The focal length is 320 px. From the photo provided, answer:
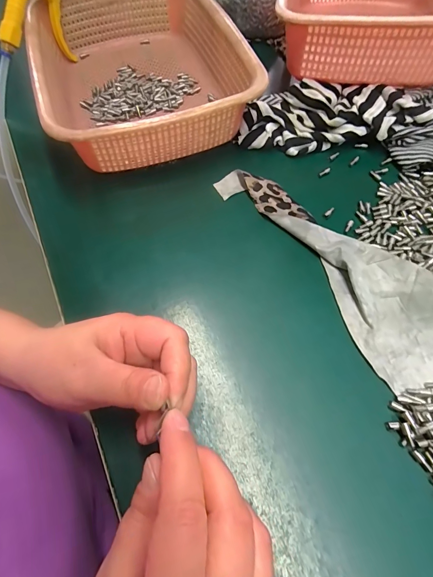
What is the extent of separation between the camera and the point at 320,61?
1.097 feet

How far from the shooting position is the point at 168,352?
18.5 centimetres

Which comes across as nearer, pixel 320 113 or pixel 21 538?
pixel 21 538

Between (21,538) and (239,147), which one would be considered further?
(239,147)

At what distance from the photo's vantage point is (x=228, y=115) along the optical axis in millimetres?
299

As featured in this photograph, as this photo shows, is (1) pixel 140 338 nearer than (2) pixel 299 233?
Yes

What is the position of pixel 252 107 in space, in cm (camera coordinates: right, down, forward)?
(3.8, -20.4, 34.5)

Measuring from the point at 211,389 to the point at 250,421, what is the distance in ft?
0.112

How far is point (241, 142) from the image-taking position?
1.140 ft

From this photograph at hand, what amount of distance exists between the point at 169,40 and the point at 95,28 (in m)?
0.103

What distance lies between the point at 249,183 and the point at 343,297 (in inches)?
5.47

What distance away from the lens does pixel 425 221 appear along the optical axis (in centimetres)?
31.1

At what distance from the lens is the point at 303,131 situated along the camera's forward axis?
34.3 centimetres

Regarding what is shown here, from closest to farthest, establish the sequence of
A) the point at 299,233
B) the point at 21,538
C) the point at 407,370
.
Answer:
the point at 21,538 → the point at 407,370 → the point at 299,233

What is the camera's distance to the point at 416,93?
13.89 inches

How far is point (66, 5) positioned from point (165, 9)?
130 mm

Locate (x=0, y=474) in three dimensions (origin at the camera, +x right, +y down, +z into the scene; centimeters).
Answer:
(-12.6, 10.6, 18.9)

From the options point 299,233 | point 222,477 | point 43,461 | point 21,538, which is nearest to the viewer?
point 222,477

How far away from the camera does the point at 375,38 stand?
30.3cm

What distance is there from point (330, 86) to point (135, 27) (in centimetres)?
29.0

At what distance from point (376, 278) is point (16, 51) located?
0.464 meters

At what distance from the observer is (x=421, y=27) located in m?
0.290

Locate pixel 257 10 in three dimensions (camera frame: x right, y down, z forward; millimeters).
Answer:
(54, -380, 407)
